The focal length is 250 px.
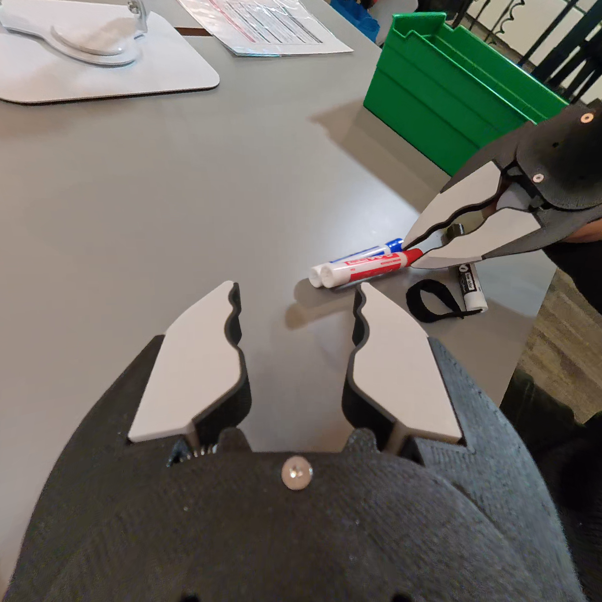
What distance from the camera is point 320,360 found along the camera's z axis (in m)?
0.199

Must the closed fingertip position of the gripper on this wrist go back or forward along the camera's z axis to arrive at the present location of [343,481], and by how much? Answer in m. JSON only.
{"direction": "back", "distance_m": 0.096}

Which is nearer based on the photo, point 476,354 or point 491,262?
point 476,354

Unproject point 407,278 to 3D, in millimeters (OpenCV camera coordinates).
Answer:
(112, -23, 268)

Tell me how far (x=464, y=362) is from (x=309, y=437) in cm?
17.0

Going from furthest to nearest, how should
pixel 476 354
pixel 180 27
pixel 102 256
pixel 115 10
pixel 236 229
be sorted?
pixel 180 27, pixel 115 10, pixel 476 354, pixel 236 229, pixel 102 256

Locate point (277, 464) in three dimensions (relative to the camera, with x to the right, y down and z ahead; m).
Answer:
(-0.005, 0.033, 0.051)

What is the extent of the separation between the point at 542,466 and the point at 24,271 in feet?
1.595

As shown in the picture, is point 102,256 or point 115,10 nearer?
point 102,256

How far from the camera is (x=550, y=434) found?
30.9 cm

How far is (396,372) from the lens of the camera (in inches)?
3.00

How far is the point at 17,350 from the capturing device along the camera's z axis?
14.5cm

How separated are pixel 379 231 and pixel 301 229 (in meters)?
0.095

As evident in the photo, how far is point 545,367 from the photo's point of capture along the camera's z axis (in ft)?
4.362

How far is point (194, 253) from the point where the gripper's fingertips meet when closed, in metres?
0.110

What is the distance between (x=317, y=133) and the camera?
339 mm

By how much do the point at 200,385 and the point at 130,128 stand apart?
0.290 meters

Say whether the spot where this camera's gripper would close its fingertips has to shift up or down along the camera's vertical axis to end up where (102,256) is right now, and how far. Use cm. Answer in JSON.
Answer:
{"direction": "up", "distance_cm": 2.3}

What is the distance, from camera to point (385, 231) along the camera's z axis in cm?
29.2

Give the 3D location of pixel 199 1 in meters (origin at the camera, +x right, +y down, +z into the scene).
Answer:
(-0.160, -0.472, 0.398)

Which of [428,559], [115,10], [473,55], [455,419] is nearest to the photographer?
[428,559]

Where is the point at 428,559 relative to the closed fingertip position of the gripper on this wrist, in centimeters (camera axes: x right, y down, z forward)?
(2.2, 5.0, -10.5)

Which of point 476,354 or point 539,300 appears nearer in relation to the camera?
point 476,354

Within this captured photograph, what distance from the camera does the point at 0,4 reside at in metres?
0.234

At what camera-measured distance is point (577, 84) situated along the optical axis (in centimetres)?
140.1

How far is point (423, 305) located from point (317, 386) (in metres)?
0.124

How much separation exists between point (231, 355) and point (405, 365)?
0.055 m
